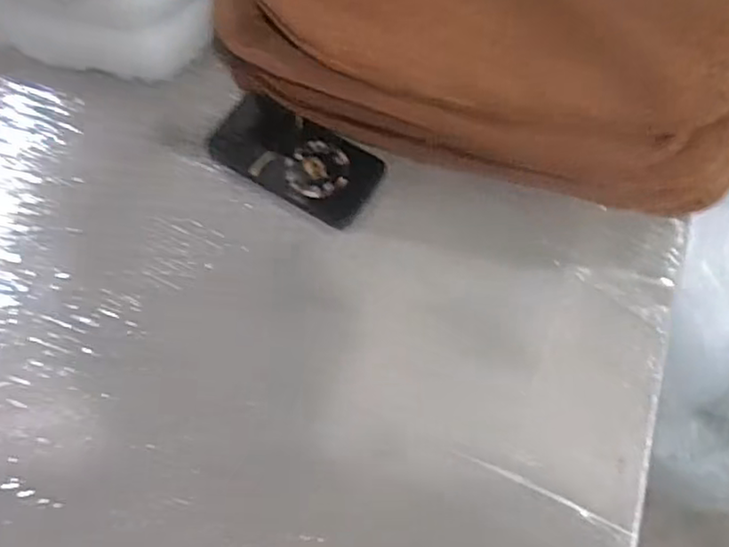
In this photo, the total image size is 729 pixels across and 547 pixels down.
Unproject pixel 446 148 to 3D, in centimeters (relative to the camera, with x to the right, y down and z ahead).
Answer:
(7.1, -10.7, 56.7)

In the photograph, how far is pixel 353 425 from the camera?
545 mm

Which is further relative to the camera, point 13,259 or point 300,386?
point 13,259

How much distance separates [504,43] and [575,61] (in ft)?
0.19

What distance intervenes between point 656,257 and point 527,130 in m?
0.17

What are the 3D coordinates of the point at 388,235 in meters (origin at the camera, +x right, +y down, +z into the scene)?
(0.022, -0.034, 0.598)

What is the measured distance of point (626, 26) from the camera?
0.54 m

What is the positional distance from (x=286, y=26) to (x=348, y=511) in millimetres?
404

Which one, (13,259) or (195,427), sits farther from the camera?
(13,259)

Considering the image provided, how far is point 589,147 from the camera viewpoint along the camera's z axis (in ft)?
1.70

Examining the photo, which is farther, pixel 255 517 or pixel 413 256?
pixel 413 256

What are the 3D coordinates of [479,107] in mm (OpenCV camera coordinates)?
(93, -134, 532)

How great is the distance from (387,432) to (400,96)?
28.0 centimetres

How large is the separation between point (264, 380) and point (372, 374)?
0.298ft

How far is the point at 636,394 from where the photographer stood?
0.55m

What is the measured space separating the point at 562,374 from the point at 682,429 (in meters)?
0.49

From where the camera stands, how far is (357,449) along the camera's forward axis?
0.54 metres

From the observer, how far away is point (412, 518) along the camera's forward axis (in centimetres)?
52.0

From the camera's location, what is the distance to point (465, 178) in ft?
1.98

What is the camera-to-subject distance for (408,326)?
0.57 m

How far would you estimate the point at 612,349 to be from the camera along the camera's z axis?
0.56 metres
